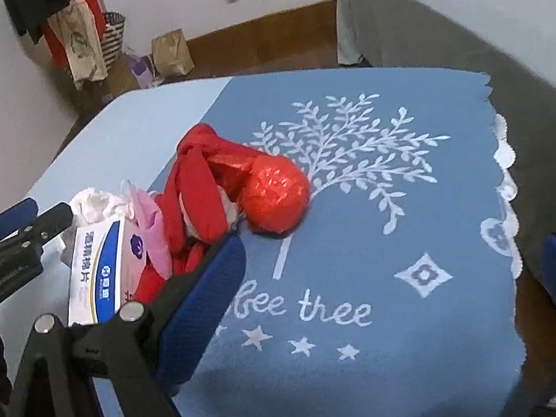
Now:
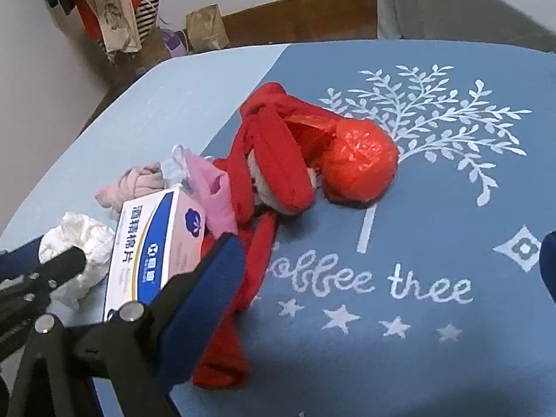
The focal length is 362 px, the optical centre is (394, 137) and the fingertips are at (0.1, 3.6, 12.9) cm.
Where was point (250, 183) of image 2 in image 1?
[180, 217]
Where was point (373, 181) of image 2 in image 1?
[284, 214]
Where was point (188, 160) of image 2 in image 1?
[132, 194]
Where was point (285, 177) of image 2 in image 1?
[205, 213]
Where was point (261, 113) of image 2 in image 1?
[189, 154]
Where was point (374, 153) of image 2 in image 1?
[284, 188]
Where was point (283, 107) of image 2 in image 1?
[208, 148]
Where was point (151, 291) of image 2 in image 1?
[107, 307]
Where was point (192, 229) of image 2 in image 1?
[136, 252]
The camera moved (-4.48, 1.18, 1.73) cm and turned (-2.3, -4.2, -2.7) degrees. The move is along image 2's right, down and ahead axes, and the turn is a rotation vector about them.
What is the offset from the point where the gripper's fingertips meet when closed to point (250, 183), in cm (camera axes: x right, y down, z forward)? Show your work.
Same point in image 1: (180, 217)
Lens distortion: too large to triangulate
Depth by eye ≈ 20.6 cm
Right of the camera ≈ -8.7 cm
Down from the camera ≈ 2.8 cm
Offset = (right, down, depth) − fingertips = (-8.7, 2.8, 20.6) − (0.1, 3.6, 12.9) = (-8.8, -0.8, 7.7) cm
Between the fingers? no
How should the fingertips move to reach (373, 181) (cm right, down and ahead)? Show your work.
Same point in image 1: (284, 214)
Lens distortion: too large to triangulate
Depth by eye ≈ 21.7 cm
Right of the camera = (x − centre x) × depth / focal length = (373 − 394) × 21.7 / 362 = -1.3 cm
Down from the camera = (y − centre y) × depth / focal length = (181 − 137) × 21.7 / 362 = 2.6 cm
Offset = (right, down, depth) − fingertips = (-1.3, 2.6, 21.7) − (0.1, 3.6, 12.9) = (-1.4, -1.0, 8.8) cm
Between the fingers? no
